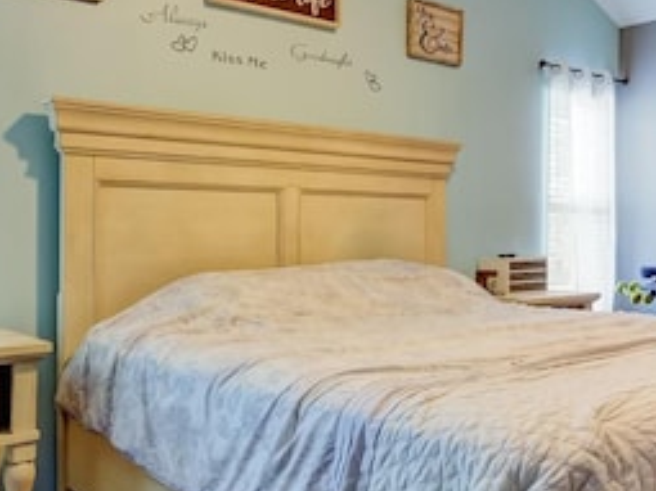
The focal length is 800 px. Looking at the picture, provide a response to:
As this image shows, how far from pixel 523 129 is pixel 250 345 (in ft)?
8.88

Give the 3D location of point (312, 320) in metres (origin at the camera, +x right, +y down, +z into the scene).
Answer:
(-0.05, 0.23, 2.52)

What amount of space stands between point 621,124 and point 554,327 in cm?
283

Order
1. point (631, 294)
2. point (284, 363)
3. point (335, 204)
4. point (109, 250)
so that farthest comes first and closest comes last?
point (631, 294), point (335, 204), point (109, 250), point (284, 363)

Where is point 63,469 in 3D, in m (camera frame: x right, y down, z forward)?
(-0.84, 0.71, 2.56)

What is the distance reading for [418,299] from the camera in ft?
9.60

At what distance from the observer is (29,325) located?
258 cm

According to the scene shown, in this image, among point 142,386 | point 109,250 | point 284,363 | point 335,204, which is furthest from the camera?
point 335,204

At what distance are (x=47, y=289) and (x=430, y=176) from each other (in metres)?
1.77

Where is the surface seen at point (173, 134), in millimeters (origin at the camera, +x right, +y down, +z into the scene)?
(-531, -383, 2714)

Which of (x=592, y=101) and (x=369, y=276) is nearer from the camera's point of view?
(x=369, y=276)

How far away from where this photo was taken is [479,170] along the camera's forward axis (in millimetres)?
4055

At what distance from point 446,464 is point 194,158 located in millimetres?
1769

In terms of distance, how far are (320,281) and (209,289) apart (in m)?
0.44

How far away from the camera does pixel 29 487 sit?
216 cm

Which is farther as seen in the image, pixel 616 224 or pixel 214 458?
pixel 616 224

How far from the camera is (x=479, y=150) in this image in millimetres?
4053

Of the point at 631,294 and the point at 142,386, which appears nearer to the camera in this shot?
the point at 142,386

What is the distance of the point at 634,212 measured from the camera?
4781 millimetres

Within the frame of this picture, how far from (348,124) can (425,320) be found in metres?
1.16

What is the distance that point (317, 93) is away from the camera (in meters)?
3.35

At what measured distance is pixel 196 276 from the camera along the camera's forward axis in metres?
2.58

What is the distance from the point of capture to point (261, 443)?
165 cm
